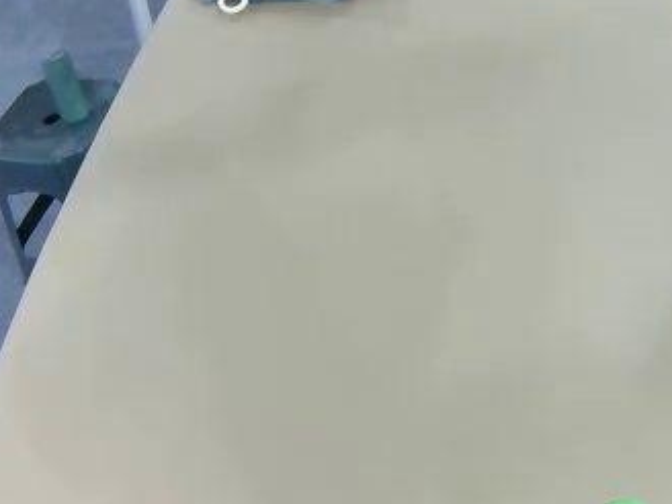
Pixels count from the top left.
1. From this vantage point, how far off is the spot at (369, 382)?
It's about 47.2cm away.
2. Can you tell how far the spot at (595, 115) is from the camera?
Its depth is about 63.5cm.
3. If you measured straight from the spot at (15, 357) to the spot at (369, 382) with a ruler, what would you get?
I get 25.9cm.
